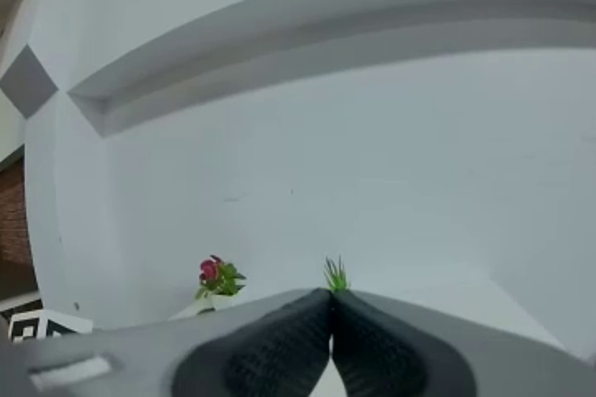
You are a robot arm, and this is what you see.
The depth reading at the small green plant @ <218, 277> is 52.0 cm.
